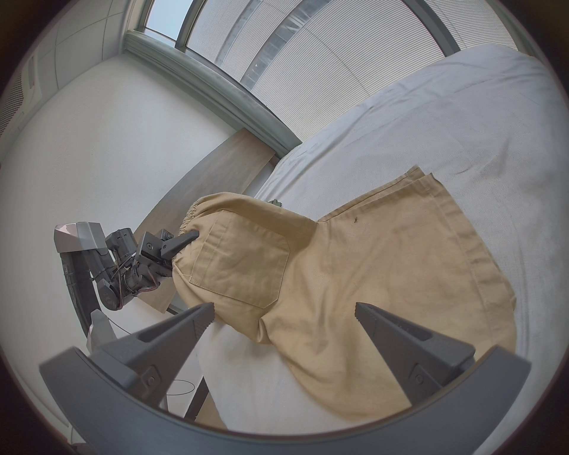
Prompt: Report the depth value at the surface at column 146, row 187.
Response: Its depth is about 74.9 cm.

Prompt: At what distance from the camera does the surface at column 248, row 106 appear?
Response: It's about 102.2 cm away.

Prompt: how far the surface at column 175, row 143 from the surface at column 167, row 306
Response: About 111.1 cm.

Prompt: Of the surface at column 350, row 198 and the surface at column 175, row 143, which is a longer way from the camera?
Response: The surface at column 175, row 143, by depth.

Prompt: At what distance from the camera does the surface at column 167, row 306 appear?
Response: 67.2 cm.

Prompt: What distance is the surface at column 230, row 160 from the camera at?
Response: Depth: 110.3 cm.

